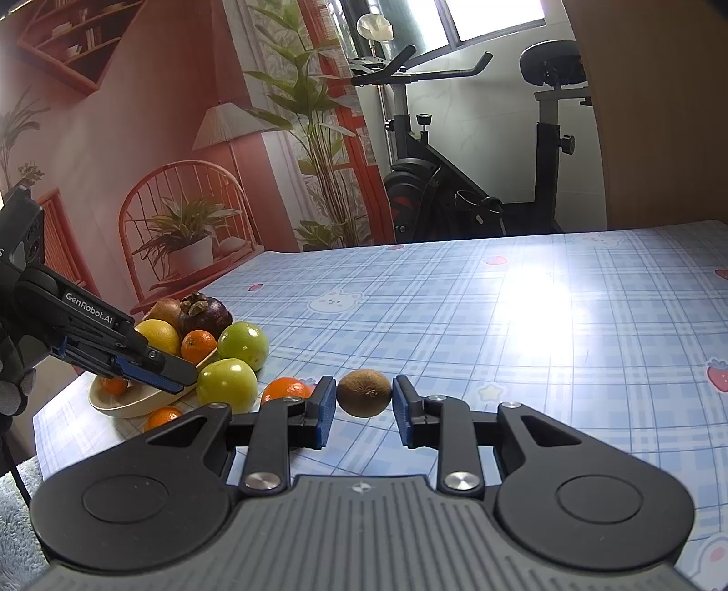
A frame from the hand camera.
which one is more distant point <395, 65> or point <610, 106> point <395, 65>
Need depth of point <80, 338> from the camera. approx. 6.5 inches
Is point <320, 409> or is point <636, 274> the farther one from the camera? point <636, 274>
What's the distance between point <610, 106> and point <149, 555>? approx. 23.9 inches
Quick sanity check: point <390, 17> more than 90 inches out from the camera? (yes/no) no
